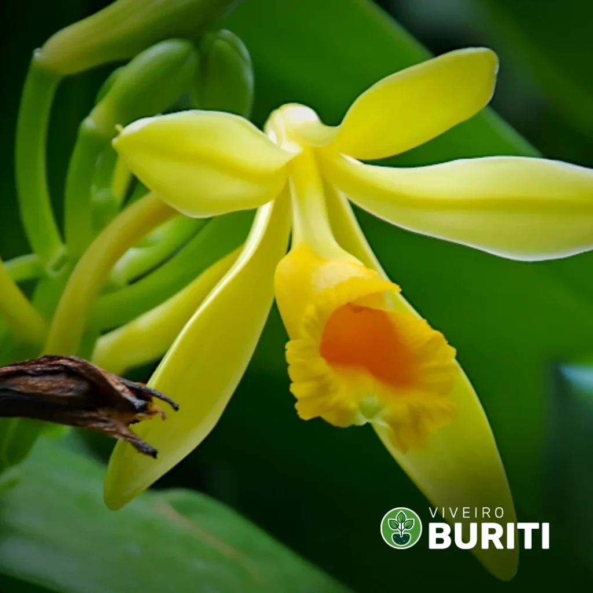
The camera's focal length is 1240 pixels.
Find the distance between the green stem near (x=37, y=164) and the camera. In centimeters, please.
I'd estimate 21.7cm.
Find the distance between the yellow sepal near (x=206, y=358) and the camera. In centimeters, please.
I'd estimate 19.9cm.
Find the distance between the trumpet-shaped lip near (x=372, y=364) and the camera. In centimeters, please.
I'd estimate 19.7cm.
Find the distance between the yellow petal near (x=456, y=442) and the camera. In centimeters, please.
I'd estimate 20.9cm.
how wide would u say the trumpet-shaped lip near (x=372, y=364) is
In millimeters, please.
About 28mm, judging by the image.
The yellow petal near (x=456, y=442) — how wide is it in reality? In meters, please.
That'd be about 0.017m.
